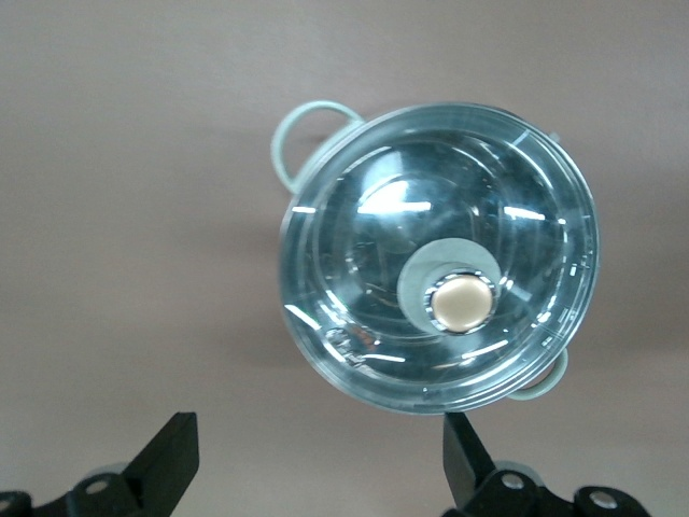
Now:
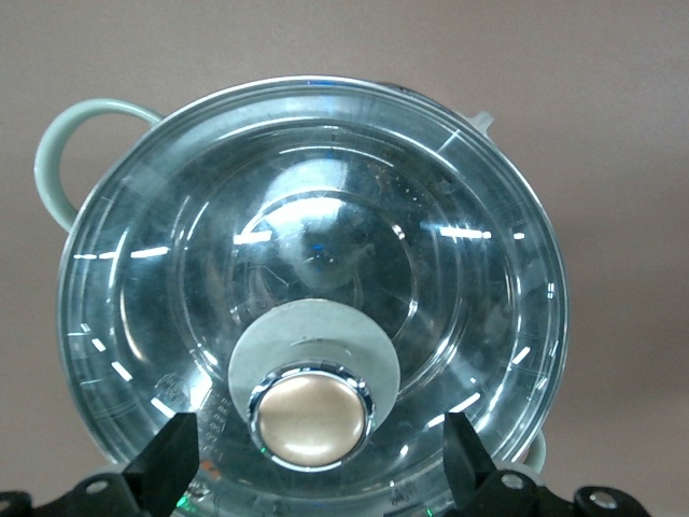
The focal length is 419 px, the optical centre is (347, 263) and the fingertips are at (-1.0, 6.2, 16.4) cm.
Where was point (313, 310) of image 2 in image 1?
[459, 244]
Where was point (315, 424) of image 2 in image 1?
[466, 306]
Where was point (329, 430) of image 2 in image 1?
[474, 309]
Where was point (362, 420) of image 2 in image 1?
[491, 305]
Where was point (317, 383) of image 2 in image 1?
[469, 282]
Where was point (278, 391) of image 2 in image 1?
[446, 286]
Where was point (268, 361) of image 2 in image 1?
[429, 271]
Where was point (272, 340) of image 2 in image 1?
[432, 260]
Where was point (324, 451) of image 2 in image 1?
[469, 322]
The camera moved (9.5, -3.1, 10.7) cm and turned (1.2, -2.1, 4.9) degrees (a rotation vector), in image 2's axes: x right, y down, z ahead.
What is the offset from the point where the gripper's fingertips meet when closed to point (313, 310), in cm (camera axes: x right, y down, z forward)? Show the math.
Match in image 1: (459, 244)
Lens distortion: small
With the camera's turn undone = (459, 244) rotated by (-1.2, 2.1, -4.9) degrees = (474, 242)
Shift in x = 474 − 313 = 161 px
Pixels from centre = 474 − 347 = 127 px
Depth = (focal length × move right − pixels from centre × move ahead) ÷ shift = (419 × 9.5 − 127 × 10.7) ÷ 161 = (3980.5 − 1358.9) ÷ 161 = 2621.6 ÷ 161 = 16.3 cm
Right of the camera = (x − centre x) × depth ÷ focal length = (313 − 347) × 16.3 ÷ 419 = -1.3 cm
Down from the camera = (y − centre y) × depth ÷ focal length = (310 − 263) × 16.3 ÷ 419 = 1.8 cm
Offset = (right, down, depth) − fingertips = (-1.3, 1.8, 16.3) − (-1.0, 6.2, 16.4) = (-0.3, -4.4, -0.1) cm
Between the fingers? no
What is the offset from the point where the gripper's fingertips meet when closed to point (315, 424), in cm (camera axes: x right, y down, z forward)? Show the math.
Match in image 1: (466, 306)
Lens distortion: small
With the camera's turn undone = (466, 306) rotated by (-1.2, 2.1, -4.9) degrees = (487, 304)
Shift in x = 487 − 315 = 172 px
Pixels from centre = 487 − 347 = 140 px
Depth = (focal length × move right − pixels from centre × move ahead) ÷ shift = (419 × 9.5 − 140 × 10.7) ÷ 172 = (3980.5 − 1498) ÷ 172 = 2482.5 ÷ 172 = 14.4 cm
Right of the camera = (x − centre x) × depth ÷ focal length = (315 − 347) × 14.4 ÷ 419 = -1.1 cm
Down from the camera = (y − centre y) × depth ÷ focal length = (424 − 263) × 14.4 ÷ 419 = 5.5 cm
Offset = (right, down, depth) − fingertips = (-1.1, 5.5, 14.4) − (-1.0, 6.2, 16.4) = (-0.1, -0.7, -2.0) cm
Between the fingers? yes
